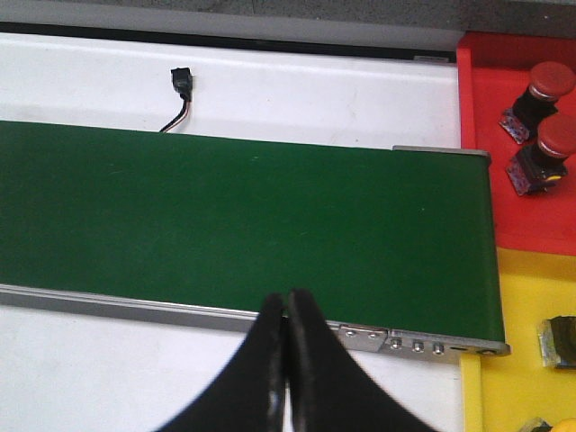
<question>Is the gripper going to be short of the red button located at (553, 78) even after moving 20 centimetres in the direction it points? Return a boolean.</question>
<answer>true</answer>
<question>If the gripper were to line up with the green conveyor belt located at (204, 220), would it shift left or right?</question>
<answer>left</answer>
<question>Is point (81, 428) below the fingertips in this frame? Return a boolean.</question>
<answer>true</answer>
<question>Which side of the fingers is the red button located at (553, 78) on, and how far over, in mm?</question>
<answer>226 to the right</answer>
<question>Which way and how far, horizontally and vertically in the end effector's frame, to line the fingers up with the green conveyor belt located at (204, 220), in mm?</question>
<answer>68 to the left, then 63 down</answer>
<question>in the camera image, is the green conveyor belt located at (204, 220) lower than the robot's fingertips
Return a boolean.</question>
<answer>false</answer>
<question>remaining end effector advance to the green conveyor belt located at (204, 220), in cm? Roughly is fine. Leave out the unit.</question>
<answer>22</answer>
